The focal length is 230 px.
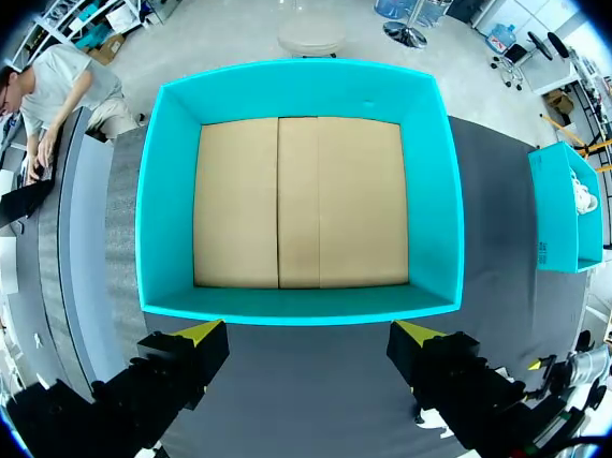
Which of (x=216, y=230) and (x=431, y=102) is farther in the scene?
(x=216, y=230)

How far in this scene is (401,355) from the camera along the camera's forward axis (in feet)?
0.284

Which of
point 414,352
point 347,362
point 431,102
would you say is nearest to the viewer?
point 414,352

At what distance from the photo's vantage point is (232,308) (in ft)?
0.761

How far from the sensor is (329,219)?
34.5 cm

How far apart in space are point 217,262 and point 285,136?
23.1 cm

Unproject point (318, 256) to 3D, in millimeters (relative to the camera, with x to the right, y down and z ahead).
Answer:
(19, 42, 342)

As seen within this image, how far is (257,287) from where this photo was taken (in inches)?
13.41

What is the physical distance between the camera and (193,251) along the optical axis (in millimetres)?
344

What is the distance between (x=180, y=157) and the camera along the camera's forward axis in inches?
11.78

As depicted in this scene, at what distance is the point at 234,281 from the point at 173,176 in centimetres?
18.8

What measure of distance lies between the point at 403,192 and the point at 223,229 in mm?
296

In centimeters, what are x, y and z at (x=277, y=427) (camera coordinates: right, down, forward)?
(-6.1, 40.6, 33.0)

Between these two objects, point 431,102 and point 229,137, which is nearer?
point 431,102

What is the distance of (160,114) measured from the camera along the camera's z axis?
230 millimetres

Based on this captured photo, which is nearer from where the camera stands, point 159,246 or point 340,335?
point 159,246

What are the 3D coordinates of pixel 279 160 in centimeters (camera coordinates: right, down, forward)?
(-4.2, -11.0, 35.0)

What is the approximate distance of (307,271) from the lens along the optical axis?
0.341m

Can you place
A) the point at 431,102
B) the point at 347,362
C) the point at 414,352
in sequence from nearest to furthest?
the point at 414,352, the point at 431,102, the point at 347,362

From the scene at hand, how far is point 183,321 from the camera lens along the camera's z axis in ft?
1.125

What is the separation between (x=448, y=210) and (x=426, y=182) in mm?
65

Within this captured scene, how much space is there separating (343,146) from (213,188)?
223 millimetres

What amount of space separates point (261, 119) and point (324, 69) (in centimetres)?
15.7
